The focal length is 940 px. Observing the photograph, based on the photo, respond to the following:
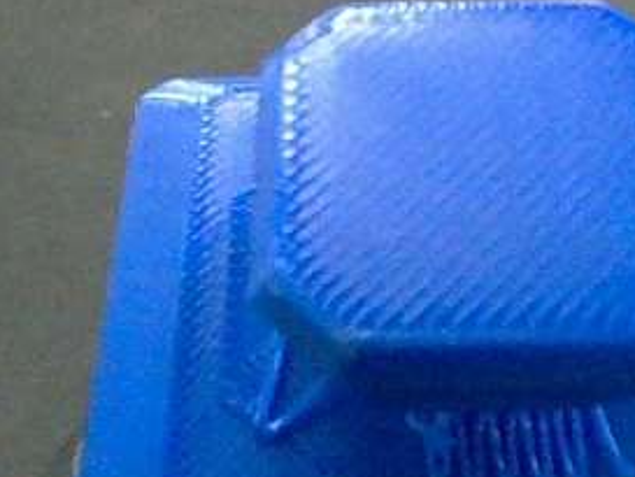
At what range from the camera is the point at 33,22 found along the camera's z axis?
833 millimetres

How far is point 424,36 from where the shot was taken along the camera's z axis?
72mm

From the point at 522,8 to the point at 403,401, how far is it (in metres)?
0.032

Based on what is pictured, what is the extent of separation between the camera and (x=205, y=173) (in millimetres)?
76

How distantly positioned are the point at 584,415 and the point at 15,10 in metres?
0.865

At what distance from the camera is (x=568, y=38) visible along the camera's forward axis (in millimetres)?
71

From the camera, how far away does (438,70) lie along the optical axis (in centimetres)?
7.0

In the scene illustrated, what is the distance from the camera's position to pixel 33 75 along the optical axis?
751mm

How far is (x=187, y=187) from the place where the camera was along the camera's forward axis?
0.075m

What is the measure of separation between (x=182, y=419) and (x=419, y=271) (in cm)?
2.1

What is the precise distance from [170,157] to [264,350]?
0.059ft

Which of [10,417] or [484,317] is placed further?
[10,417]

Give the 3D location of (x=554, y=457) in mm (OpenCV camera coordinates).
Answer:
(16, 15, 66)

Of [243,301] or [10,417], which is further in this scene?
[10,417]

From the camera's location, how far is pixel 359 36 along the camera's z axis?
7.2 cm

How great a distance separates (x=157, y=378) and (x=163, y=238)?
11 mm

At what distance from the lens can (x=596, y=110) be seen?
68mm

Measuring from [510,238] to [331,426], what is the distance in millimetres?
18

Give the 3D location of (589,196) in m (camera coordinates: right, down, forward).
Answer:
(0.019, -0.003, 0.065)

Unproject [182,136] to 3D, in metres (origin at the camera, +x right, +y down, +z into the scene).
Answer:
(-0.011, -0.009, 0.078)
